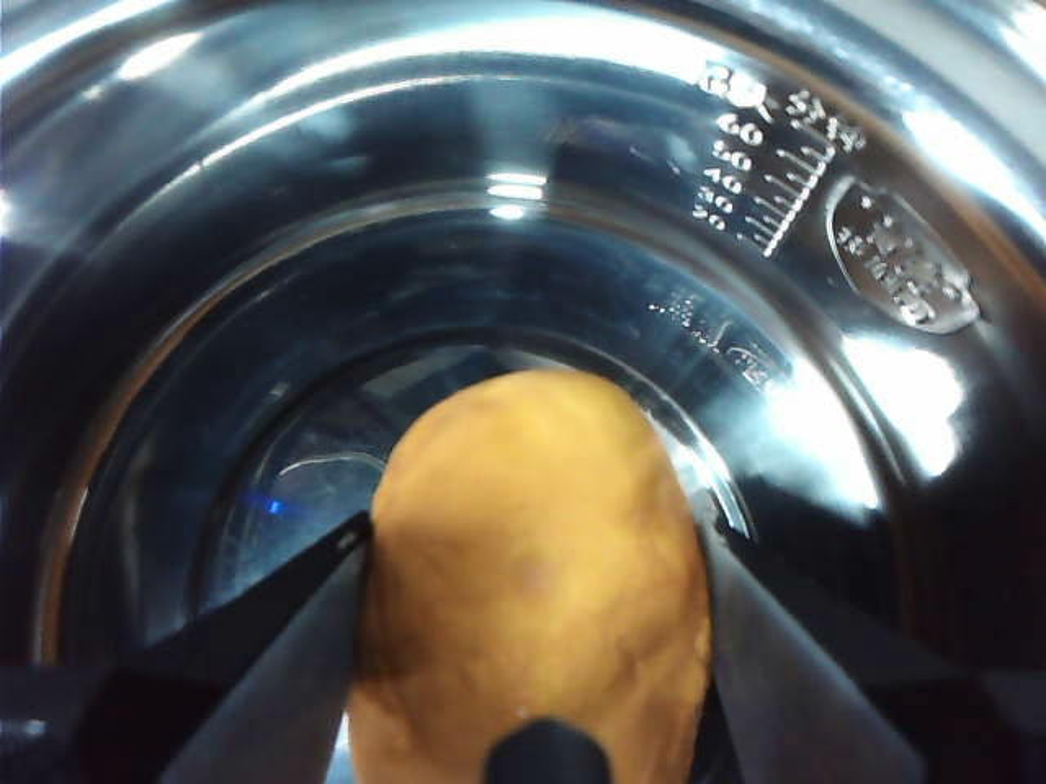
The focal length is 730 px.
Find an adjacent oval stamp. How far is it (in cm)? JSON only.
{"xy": [902, 255], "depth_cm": 11.2}
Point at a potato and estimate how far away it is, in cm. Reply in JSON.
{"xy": [538, 572], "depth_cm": 10.1}
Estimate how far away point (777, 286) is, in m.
0.133
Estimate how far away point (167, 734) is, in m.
0.071
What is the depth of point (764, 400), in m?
0.145
